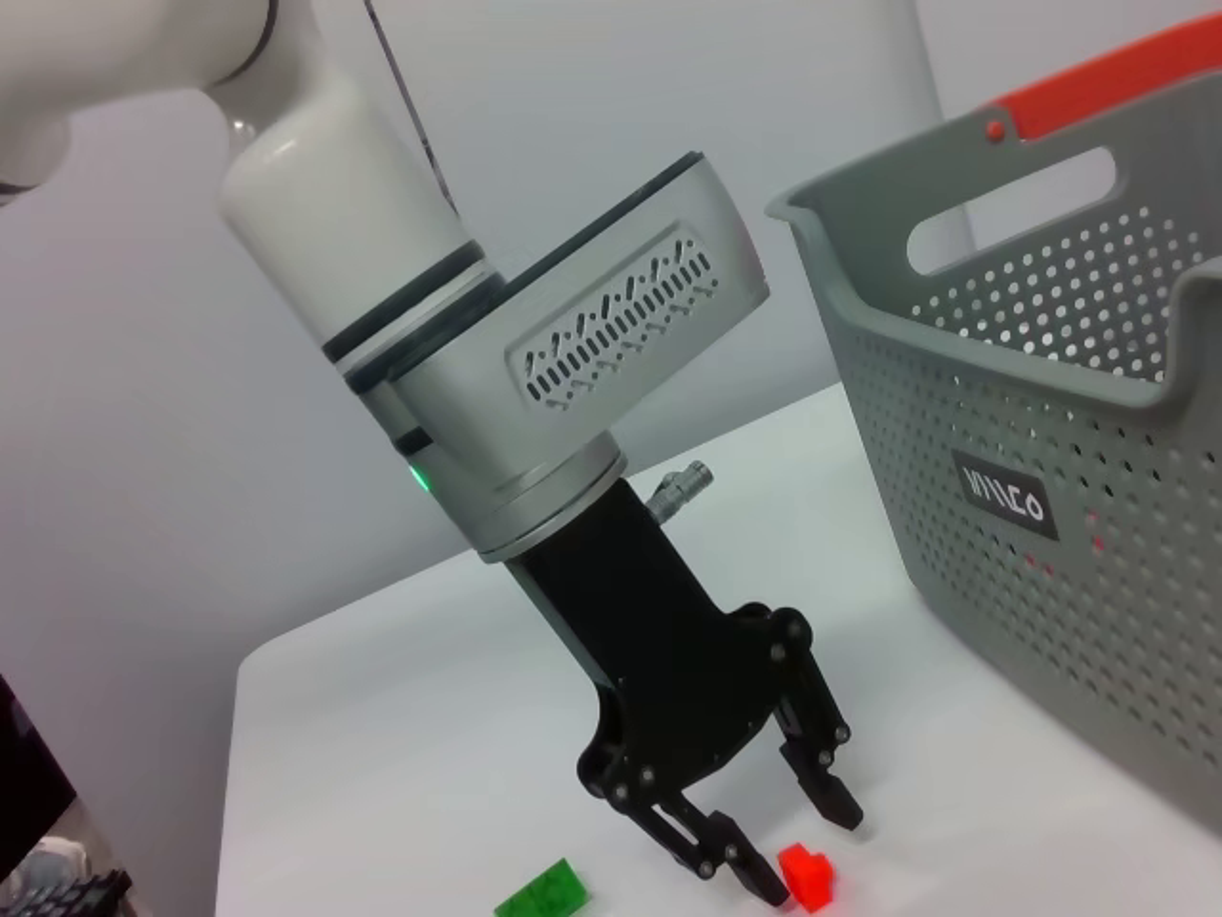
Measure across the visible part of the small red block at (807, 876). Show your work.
True size ~ 1.6 cm
Opposite edges: (789, 885), (830, 865)
Size in the image = sqrt((830 - 789)**2 + (885 - 865)**2) = 46 px
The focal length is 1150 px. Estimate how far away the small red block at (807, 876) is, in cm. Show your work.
Depth = focal length * true size / size in the image = 1150 * 1.6 / 46 = 40.0 cm
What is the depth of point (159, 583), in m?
0.810
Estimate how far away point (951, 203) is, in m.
0.546
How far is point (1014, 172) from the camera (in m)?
0.547
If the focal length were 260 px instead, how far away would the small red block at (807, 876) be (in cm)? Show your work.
Depth = focal length * true size / size in the image = 260 * 1.6 / 46 = 9.0 cm
